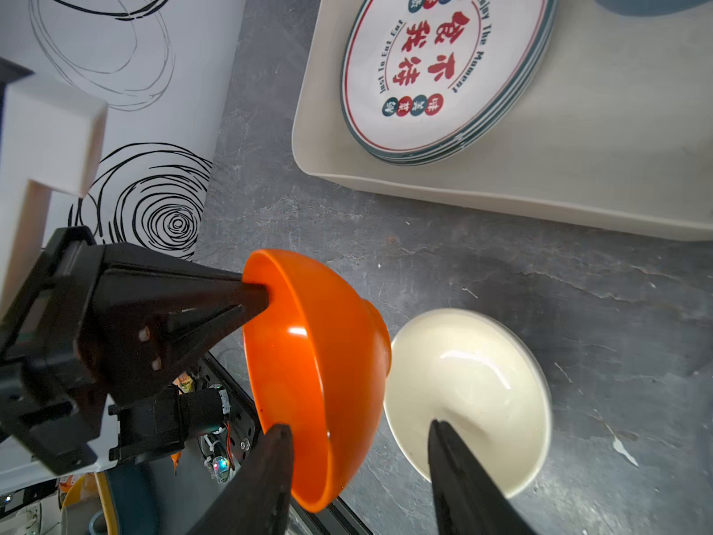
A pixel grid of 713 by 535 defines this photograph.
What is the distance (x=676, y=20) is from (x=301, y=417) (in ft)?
1.09

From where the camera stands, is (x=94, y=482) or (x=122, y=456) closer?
(x=122, y=456)

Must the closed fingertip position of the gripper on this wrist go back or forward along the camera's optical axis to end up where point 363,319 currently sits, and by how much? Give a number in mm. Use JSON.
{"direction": "forward", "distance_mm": 41}

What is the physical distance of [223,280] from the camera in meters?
0.17

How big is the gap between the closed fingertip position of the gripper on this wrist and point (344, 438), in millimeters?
23

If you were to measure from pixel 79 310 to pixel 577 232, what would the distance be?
0.957 ft

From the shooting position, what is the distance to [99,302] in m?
0.13

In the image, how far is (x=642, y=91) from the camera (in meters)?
0.20

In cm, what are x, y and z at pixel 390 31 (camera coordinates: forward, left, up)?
(30.8, -3.5, 22.9)

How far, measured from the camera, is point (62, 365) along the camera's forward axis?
0.358 feet

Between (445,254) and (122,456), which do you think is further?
(122,456)

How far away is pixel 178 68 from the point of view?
59.4 cm

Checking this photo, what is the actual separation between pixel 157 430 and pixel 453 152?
0.47m

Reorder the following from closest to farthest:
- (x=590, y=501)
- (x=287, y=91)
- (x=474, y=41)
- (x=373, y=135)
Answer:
(x=590, y=501)
(x=474, y=41)
(x=373, y=135)
(x=287, y=91)

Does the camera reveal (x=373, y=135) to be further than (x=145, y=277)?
Yes

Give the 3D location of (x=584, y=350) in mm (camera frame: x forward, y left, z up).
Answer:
(209, -161, -55)

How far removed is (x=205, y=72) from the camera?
2.052 ft

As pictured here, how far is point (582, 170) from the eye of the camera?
0.703 ft

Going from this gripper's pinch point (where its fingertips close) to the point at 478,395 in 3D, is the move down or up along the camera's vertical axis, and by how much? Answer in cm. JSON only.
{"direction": "down", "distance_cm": 4.8}

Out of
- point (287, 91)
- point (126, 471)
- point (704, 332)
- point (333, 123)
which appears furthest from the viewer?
point (126, 471)

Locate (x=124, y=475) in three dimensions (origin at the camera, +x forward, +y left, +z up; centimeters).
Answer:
(63.8, 49.1, -41.1)

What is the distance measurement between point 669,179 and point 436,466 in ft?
0.74

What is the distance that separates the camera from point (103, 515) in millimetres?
575

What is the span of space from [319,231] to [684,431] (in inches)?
13.90

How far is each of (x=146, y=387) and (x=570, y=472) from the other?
0.28 metres

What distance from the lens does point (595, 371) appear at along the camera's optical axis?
8.05 inches

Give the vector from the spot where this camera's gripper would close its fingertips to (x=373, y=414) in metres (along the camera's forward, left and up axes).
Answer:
(0.035, -0.008, -0.010)
